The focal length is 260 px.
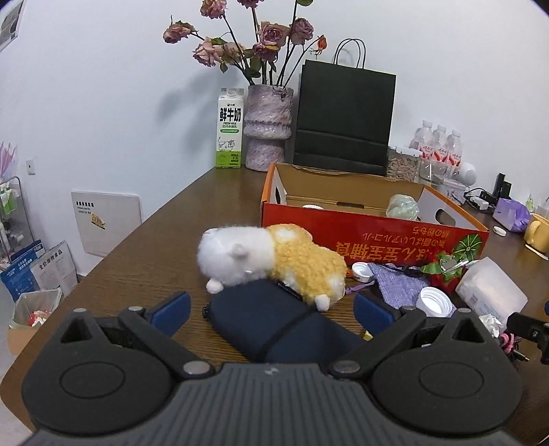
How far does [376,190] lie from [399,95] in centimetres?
42.0

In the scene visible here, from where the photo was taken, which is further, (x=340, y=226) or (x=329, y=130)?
(x=329, y=130)

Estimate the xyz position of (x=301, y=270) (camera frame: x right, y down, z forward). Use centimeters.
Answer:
(2.4, 3.5, 21.2)

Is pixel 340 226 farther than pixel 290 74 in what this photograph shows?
No

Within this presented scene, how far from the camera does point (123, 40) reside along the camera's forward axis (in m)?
0.629

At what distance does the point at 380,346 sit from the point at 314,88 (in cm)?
66.4

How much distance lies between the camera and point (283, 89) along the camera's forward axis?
591 millimetres

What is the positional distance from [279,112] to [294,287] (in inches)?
21.18

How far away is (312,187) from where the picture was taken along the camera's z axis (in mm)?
494

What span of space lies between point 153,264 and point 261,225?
13.5 centimetres

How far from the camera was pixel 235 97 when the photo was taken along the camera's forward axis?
2.089ft

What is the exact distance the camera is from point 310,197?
503 millimetres

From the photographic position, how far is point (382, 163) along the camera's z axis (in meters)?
0.642

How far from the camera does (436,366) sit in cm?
5.1

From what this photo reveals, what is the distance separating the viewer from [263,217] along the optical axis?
0.932 ft

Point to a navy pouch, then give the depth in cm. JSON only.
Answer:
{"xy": [271, 322], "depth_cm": 17.9}

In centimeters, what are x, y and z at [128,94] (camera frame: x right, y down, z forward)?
(-52.1, -48.9, 72.6)

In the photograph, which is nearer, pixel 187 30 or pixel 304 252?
pixel 304 252
